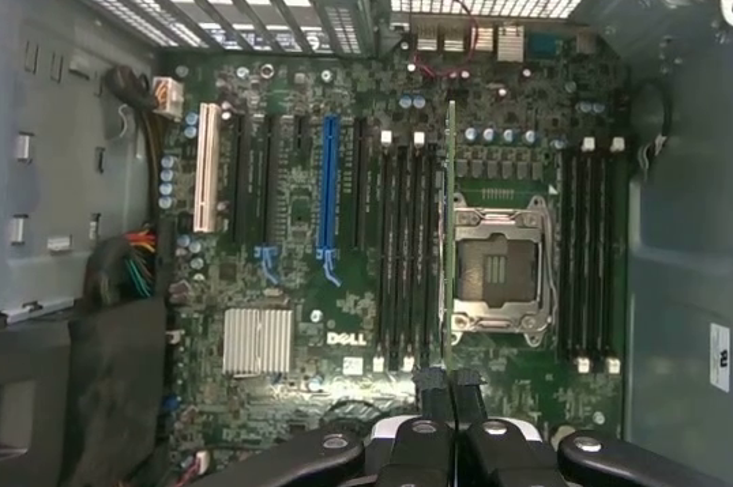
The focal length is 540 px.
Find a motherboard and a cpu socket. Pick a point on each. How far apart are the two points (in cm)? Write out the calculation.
Motherboard: at (397, 214), depth: about 36.6 cm
Cpu socket: at (502, 295), depth: about 36.4 cm
Difference across the image: about 9.0 cm
Depth difference = 36.6 - 36.4 = 0.2 cm
Total distance = sqrt(difference across the image^2 + depth difference^2) = sqrt(9.0^2 + 0.2^2) = 9.0 cm
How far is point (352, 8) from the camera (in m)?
0.28
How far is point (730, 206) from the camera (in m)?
0.24
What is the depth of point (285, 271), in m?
0.36
